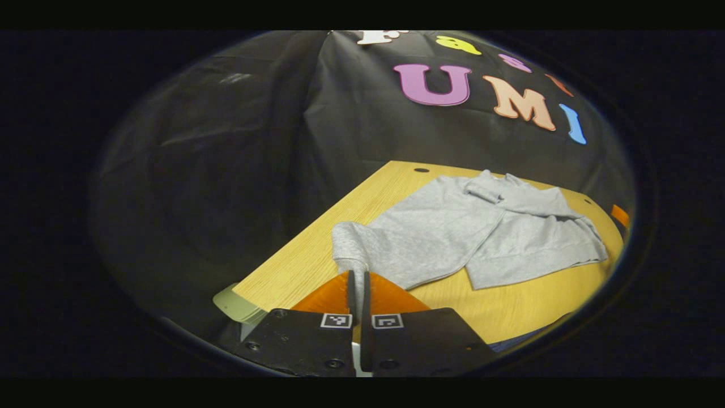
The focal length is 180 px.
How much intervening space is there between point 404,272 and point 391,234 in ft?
0.247

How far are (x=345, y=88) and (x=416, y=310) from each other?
810 millimetres

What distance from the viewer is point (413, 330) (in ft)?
0.195

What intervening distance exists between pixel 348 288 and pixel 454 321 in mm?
72

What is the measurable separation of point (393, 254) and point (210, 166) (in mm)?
523

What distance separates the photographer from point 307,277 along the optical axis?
223 mm

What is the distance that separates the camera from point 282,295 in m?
0.194

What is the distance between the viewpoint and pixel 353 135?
2.314 ft

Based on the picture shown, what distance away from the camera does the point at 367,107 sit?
0.628m

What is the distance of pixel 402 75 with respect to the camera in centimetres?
50.2

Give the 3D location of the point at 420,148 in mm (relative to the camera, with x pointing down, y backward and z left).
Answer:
(-281, -677, -237)

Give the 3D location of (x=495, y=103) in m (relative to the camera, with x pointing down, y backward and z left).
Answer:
(-0.468, -0.444, -0.520)

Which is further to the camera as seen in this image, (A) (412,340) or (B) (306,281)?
(B) (306,281)

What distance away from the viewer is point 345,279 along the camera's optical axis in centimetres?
12.5

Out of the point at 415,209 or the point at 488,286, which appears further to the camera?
the point at 415,209

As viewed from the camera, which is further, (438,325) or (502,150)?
(502,150)

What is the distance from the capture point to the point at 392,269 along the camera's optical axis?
20.4 centimetres

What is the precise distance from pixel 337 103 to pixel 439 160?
1.660 ft

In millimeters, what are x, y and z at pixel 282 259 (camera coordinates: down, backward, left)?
(92, -256, 127)

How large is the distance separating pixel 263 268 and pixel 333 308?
0.697 ft

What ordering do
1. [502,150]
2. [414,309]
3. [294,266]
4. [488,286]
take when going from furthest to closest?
[502,150] → [294,266] → [488,286] → [414,309]

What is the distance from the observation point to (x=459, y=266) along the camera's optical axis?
0.688 ft

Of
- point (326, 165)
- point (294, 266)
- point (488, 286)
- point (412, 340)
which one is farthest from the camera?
point (326, 165)
